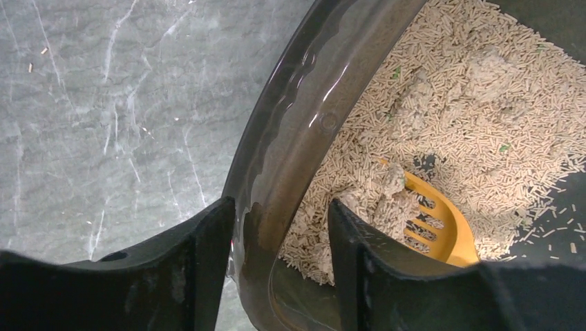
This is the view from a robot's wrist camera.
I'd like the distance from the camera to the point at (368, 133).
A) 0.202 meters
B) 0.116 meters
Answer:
A) 0.202 meters
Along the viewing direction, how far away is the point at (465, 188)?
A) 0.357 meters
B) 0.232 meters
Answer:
B) 0.232 meters
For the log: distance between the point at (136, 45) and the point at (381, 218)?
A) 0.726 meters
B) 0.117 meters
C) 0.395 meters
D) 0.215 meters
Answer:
D) 0.215 meters
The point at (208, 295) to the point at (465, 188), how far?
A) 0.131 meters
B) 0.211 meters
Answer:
B) 0.211 meters
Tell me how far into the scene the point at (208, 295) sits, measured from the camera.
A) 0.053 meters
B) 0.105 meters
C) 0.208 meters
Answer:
B) 0.105 meters
